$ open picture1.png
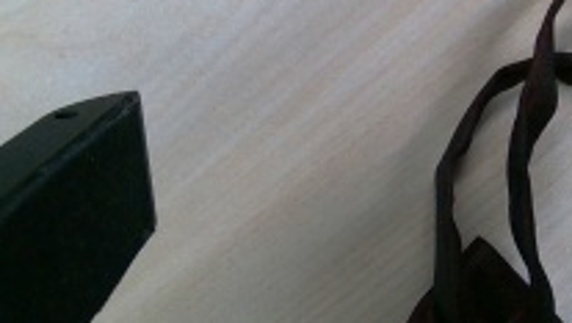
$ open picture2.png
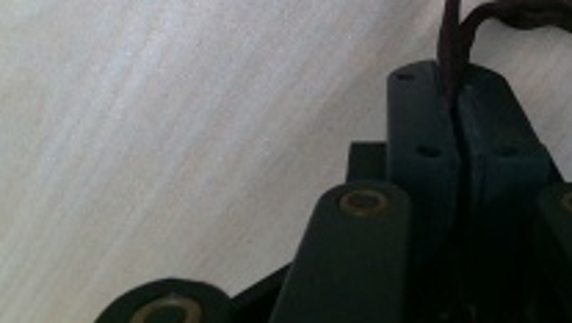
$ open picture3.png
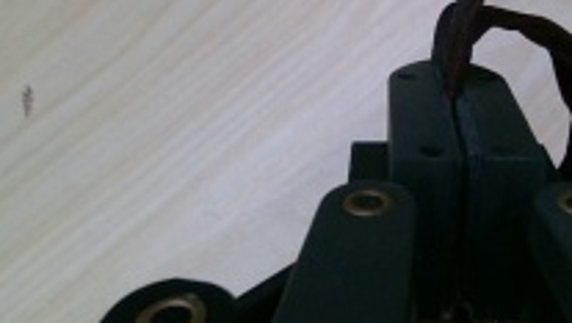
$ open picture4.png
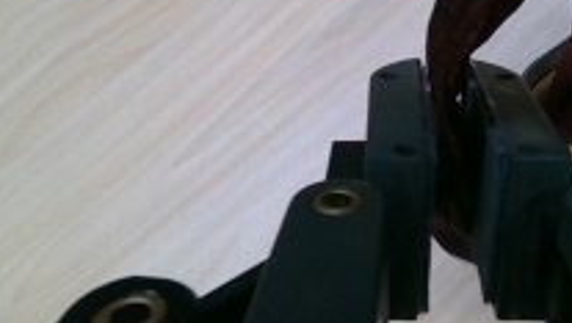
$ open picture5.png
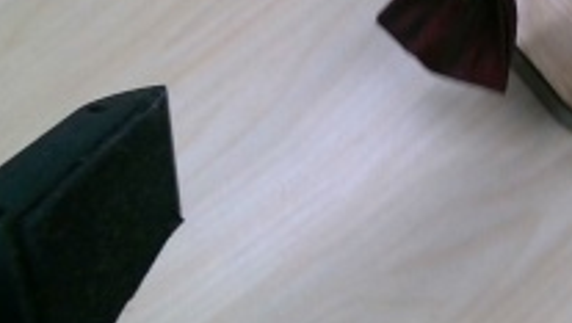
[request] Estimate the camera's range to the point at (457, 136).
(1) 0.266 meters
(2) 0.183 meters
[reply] 1
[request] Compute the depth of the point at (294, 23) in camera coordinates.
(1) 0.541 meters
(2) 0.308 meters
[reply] 2
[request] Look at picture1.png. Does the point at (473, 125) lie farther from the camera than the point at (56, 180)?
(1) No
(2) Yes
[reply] 2
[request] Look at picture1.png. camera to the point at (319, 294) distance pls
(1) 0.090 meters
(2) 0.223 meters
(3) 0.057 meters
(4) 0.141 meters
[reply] 4
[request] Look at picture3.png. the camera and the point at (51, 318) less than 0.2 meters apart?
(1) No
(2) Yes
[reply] 1
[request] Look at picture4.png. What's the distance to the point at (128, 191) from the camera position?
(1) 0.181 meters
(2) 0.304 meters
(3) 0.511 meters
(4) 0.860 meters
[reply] 2
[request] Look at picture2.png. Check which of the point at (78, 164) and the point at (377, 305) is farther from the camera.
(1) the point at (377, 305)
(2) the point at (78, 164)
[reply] 2
